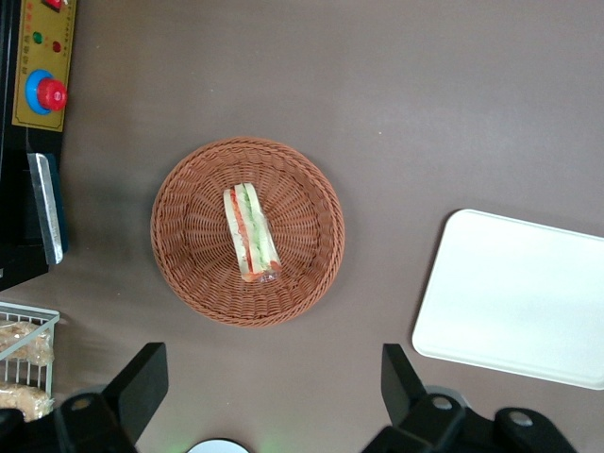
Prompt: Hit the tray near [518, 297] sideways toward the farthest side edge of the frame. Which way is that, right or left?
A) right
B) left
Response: B)

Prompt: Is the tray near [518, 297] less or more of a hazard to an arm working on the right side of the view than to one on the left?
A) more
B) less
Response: A)

